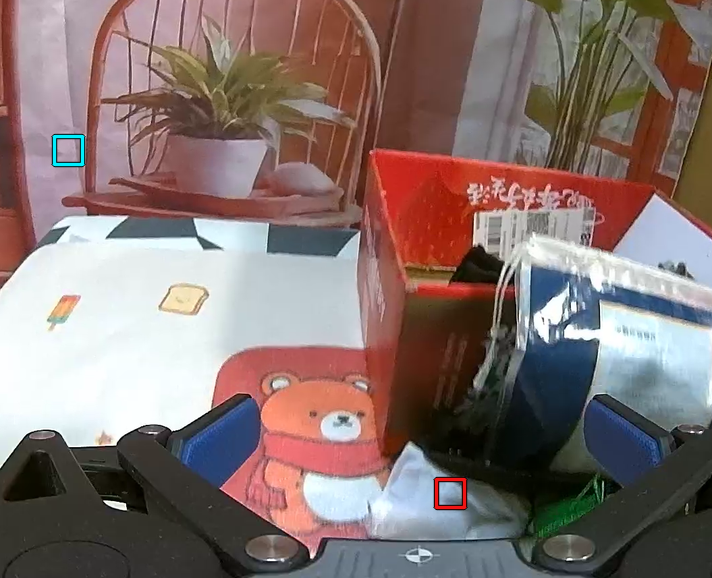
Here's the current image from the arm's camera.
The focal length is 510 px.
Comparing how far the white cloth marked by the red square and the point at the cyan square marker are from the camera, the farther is the point at the cyan square marker.
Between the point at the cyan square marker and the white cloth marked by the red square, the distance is 0.667 m.
